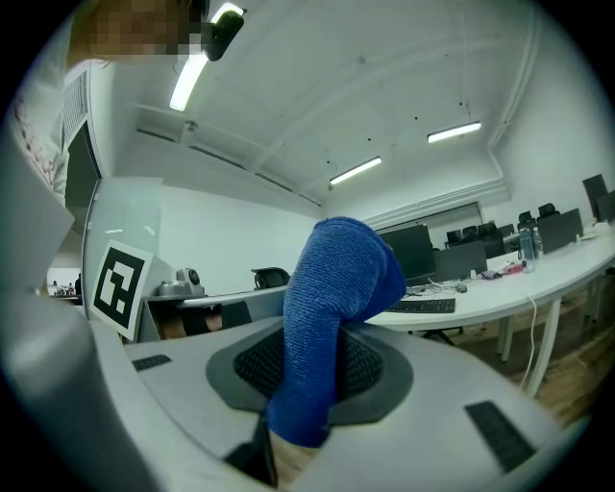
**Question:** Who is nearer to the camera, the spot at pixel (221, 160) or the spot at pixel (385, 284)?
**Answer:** the spot at pixel (385, 284)

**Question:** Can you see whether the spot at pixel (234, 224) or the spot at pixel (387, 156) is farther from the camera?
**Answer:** the spot at pixel (387, 156)

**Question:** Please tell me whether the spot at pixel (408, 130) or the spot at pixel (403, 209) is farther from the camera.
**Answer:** the spot at pixel (403, 209)

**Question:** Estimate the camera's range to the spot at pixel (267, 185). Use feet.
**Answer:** 10.4 ft

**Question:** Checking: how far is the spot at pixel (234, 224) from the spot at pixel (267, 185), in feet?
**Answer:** 4.5 ft

